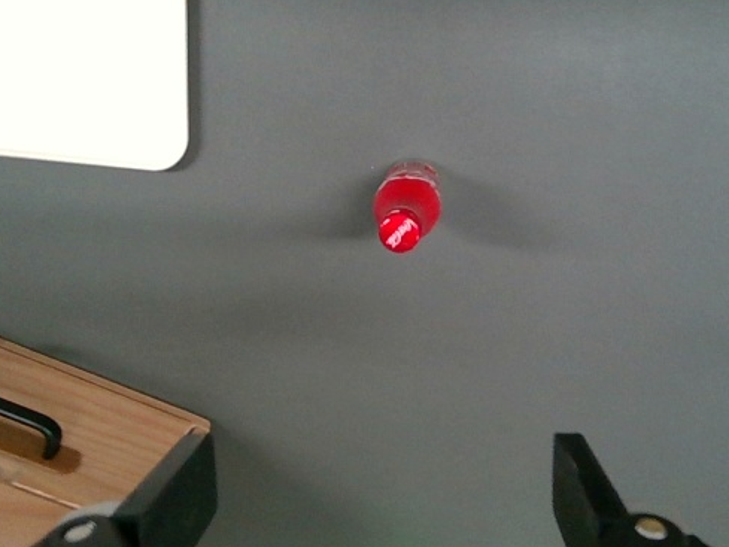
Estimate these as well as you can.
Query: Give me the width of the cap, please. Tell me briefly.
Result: Around 2.6 centimetres, I'd say.
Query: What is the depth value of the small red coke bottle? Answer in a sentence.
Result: It's roughly 41.1 centimetres from the lens.
